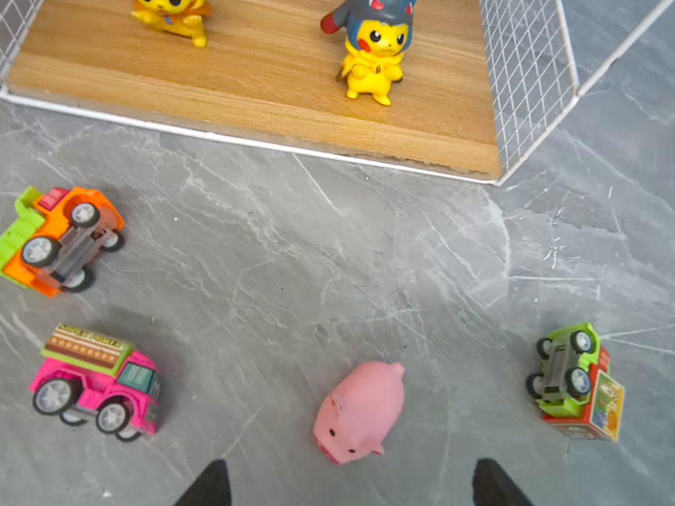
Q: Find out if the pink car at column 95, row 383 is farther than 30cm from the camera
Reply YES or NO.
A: NO
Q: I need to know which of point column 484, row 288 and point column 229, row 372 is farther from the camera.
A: point column 484, row 288
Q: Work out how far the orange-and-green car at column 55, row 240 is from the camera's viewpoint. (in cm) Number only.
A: 17.0
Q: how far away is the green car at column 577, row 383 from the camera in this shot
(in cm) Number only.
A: 18.6
